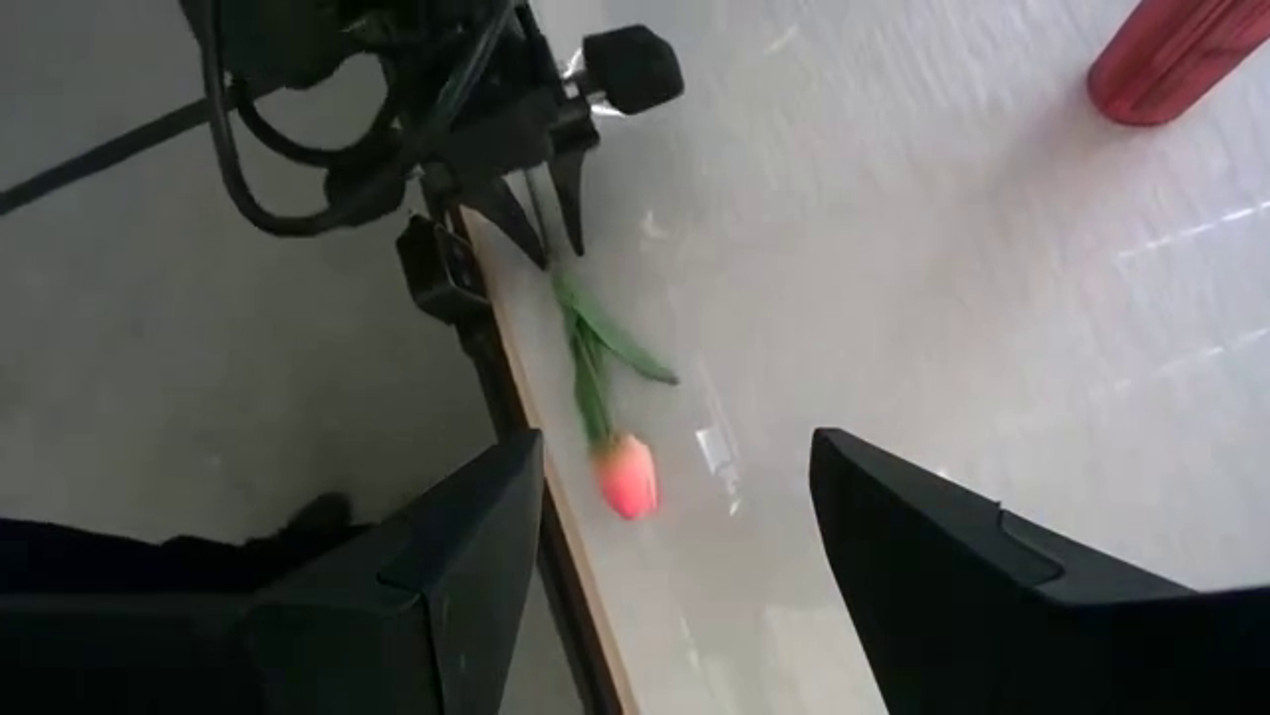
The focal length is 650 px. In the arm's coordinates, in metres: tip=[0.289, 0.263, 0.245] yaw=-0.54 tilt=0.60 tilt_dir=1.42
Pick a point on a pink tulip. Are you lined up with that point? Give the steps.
Pink tulip: at (626, 477)
Going straight down, the gripper lands at: (770, 472)
Offset right in the picture ≈ -0.075 m
Offset up in the picture ≈ -0.003 m
Picture right, in the arm's axes = (cos(yaw), sin(yaw)) = (cos(-0.54), sin(-0.54)) = (0.858, -0.514)
Picture up, in the arm's axes = (-sin(yaw), cos(yaw)) = (0.514, 0.858)
Move = offset right * picture right + offset up * picture up = -0.075 * (0.858, -0.514) + (-0.003) * (0.514, 0.858) = (-0.066, 0.036) m
Target = tip + move = (0.289, 0.263) + (-0.066, 0.036) = (0.223, 0.299) m
Distance to move = sqrt((-0.066)^2 + 0.036^2) = 0.075 m
Lined up (within 0.02 m)? 0.075 >= 0.02, so no
